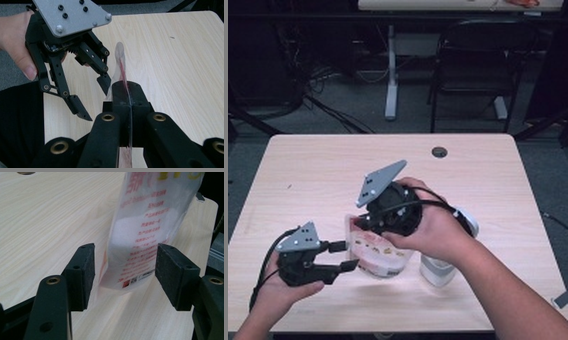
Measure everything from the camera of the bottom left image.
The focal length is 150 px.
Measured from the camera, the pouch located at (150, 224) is 11.4 cm away.
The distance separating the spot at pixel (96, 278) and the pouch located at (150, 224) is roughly 15.1 cm.
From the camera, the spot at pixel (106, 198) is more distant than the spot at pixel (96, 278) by 14.9 cm.
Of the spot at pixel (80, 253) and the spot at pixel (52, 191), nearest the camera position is the spot at pixel (80, 253).
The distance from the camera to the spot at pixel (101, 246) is 28.6 cm.
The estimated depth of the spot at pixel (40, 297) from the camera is 6.3 cm.
